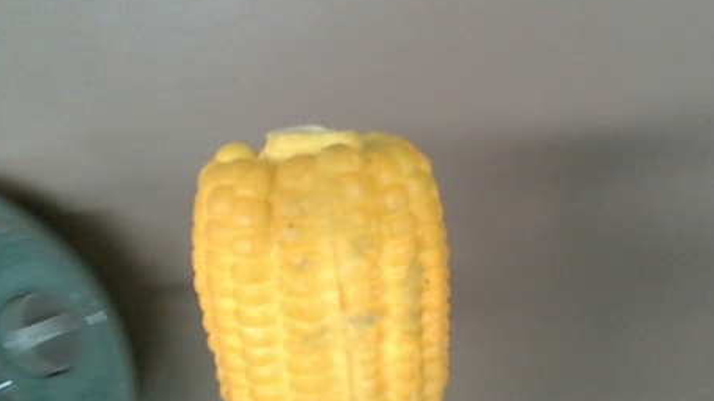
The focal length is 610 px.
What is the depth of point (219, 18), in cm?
31.8
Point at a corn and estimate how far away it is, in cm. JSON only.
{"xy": [318, 235], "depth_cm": 11.0}
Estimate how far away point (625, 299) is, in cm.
34.9
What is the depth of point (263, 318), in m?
0.113
